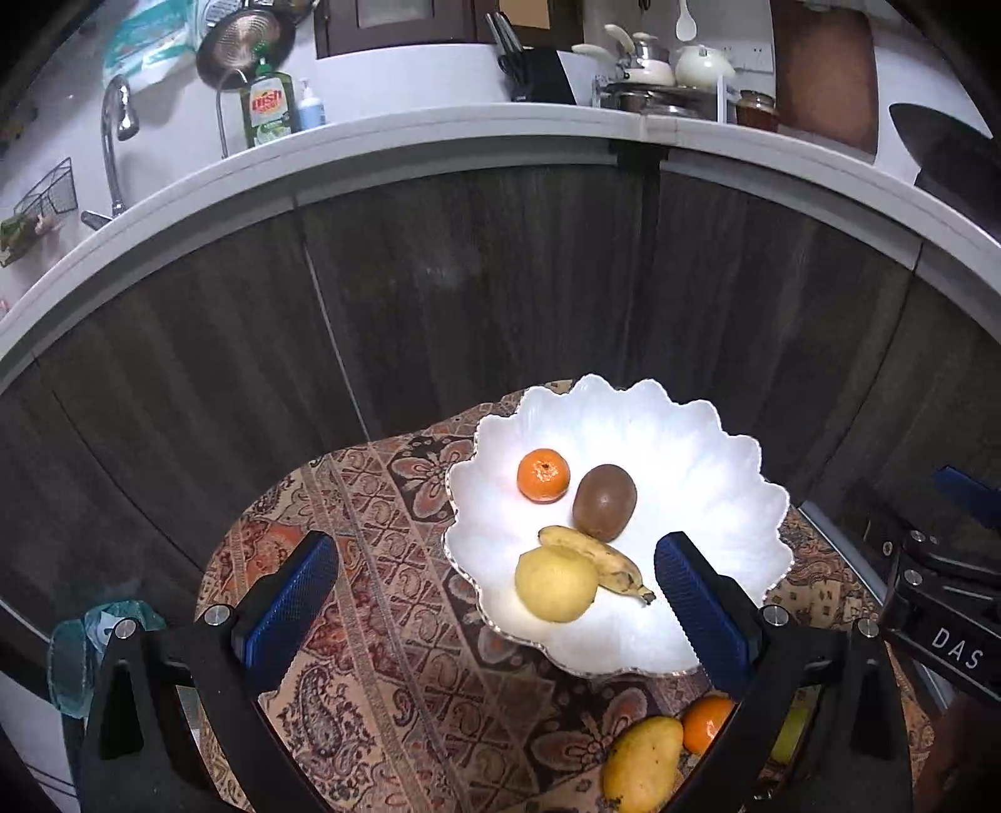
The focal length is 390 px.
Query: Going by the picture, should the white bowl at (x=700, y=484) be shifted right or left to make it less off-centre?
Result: Left
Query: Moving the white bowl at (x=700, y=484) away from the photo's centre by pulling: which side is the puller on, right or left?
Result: Right
